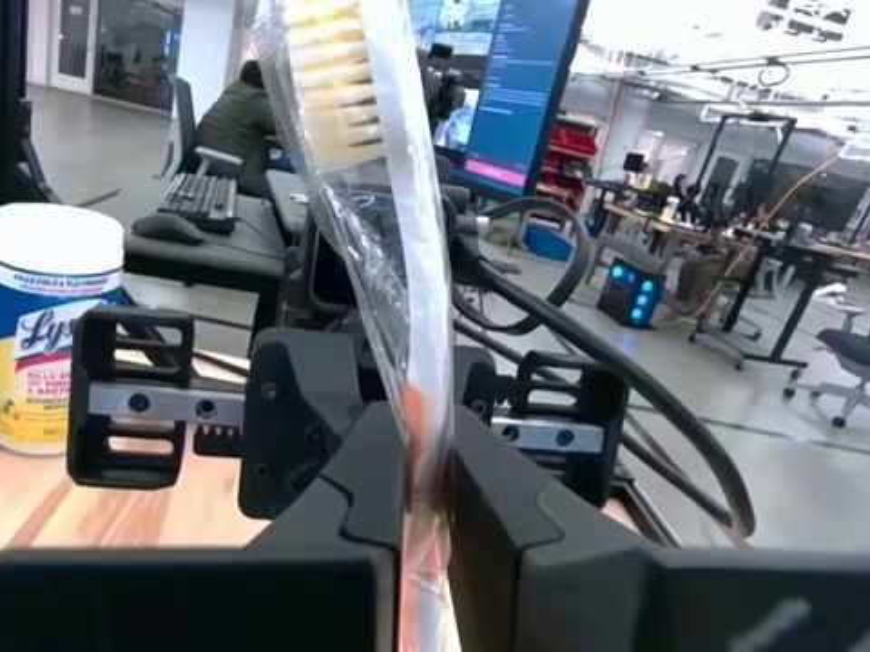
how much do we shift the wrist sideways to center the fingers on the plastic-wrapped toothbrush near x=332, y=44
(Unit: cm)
Left by 1.5 centimetres.
